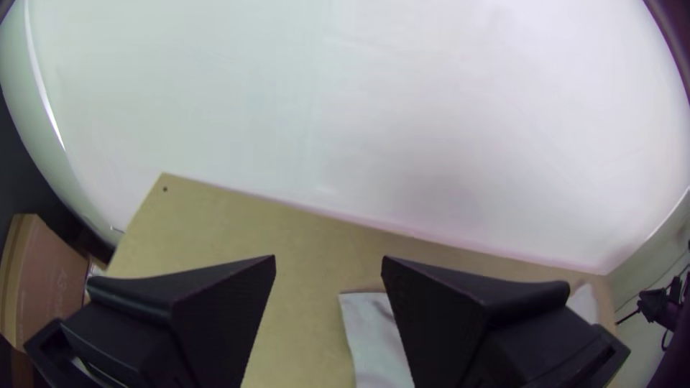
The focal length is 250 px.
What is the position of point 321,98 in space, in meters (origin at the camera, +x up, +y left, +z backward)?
(0.091, 0.007, -0.215)

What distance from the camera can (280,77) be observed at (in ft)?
0.667

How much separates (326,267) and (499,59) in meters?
0.281

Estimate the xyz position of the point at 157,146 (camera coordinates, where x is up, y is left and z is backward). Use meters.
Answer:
(0.070, 0.238, -0.278)

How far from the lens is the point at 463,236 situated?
1.094 feet

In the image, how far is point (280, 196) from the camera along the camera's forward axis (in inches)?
12.59

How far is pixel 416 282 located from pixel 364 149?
0.193 m

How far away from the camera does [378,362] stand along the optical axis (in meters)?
0.214

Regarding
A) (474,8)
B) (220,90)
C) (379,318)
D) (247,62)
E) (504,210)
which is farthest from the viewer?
(504,210)

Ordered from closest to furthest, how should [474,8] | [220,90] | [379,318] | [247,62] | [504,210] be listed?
[474,8] → [247,62] → [220,90] → [379,318] → [504,210]

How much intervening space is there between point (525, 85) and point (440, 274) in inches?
8.64

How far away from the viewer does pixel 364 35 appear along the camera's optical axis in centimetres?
16.9

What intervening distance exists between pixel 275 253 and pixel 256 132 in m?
0.136

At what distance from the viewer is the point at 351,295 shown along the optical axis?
25.8 cm

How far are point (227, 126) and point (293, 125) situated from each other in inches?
3.00

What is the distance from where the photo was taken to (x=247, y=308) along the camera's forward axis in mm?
75

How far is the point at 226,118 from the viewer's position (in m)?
0.241

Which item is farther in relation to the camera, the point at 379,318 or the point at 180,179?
the point at 180,179

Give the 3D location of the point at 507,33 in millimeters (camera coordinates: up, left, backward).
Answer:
(142, -155, -136)

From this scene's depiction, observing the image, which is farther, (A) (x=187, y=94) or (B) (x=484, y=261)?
(B) (x=484, y=261)

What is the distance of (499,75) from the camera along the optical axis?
0.166 metres

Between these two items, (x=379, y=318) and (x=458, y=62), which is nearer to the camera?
(x=458, y=62)

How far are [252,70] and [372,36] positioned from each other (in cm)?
11.1
